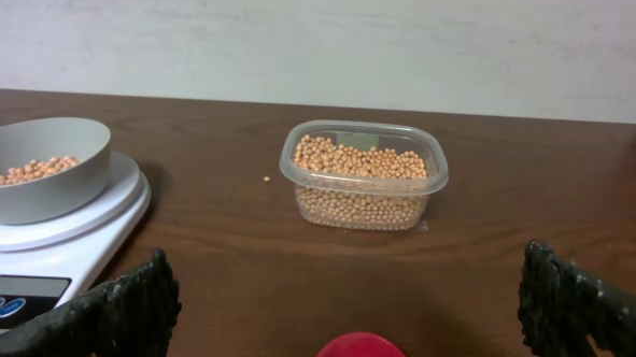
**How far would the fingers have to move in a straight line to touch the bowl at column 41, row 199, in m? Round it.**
around 0.28 m

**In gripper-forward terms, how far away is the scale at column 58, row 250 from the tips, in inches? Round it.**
around 6 in

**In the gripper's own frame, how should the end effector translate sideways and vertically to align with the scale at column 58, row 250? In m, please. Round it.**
left by 0.23 m and down by 0.11 m

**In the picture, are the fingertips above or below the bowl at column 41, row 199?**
below

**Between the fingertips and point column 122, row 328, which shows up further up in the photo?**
the fingertips

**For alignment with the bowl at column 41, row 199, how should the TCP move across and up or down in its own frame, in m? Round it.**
left by 0.23 m and down by 0.06 m

